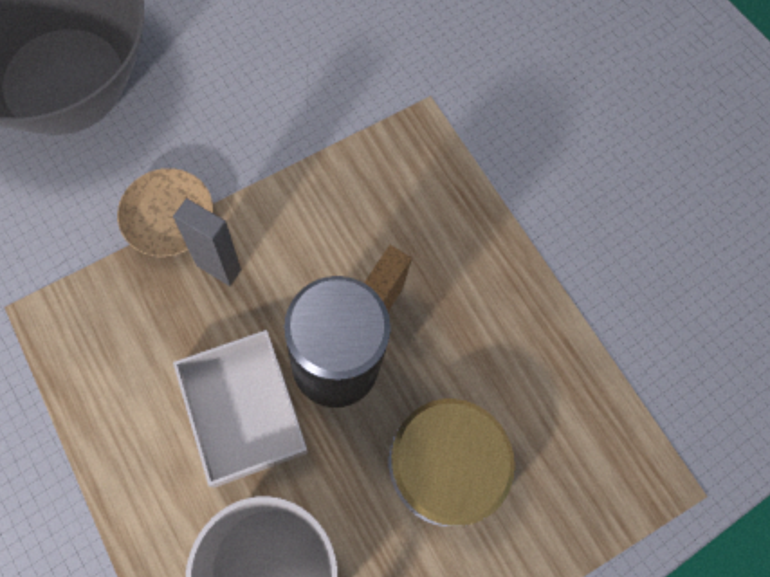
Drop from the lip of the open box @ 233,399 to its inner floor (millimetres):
22 mm
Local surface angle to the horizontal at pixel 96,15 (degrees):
65 degrees
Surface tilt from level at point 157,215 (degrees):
0 degrees
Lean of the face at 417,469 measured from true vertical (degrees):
90 degrees
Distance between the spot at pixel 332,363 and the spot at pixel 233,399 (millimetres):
140 mm
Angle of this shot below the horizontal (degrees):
73 degrees
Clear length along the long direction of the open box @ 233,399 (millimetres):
87 mm
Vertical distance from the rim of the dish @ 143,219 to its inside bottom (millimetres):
13 mm
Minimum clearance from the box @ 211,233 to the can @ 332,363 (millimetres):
70 mm
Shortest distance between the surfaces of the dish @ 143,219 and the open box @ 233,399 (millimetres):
83 mm
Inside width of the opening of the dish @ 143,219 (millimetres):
74 mm
